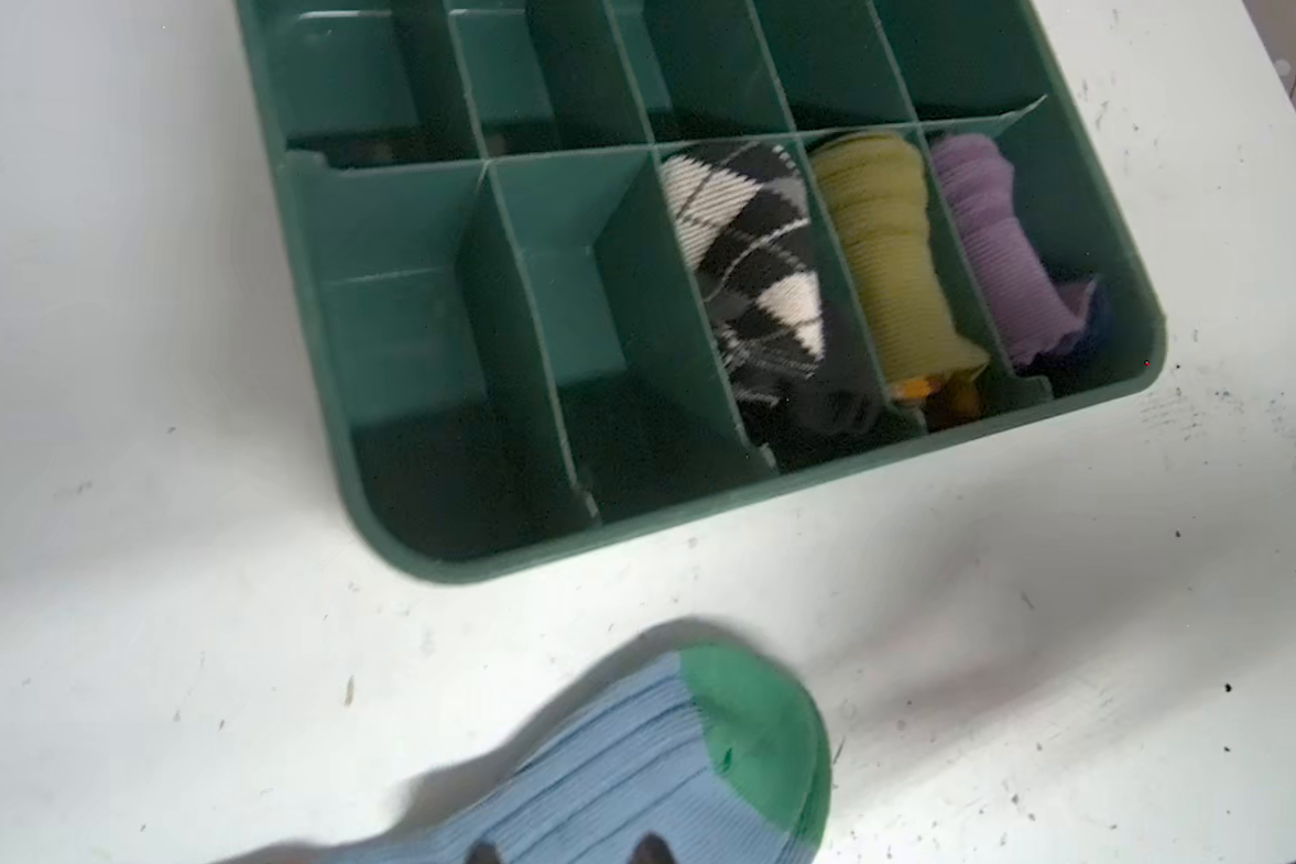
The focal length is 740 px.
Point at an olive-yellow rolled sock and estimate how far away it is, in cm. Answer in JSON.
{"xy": [883, 253], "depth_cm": 25.8}
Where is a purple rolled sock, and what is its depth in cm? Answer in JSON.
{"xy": [999, 242], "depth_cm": 27.9}
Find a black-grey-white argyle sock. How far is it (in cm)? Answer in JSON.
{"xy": [753, 264], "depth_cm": 24.3}
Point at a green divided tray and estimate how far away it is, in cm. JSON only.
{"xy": [646, 391], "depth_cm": 29.1}
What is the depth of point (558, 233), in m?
0.291
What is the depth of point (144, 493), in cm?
24.4
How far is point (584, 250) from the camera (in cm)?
30.9
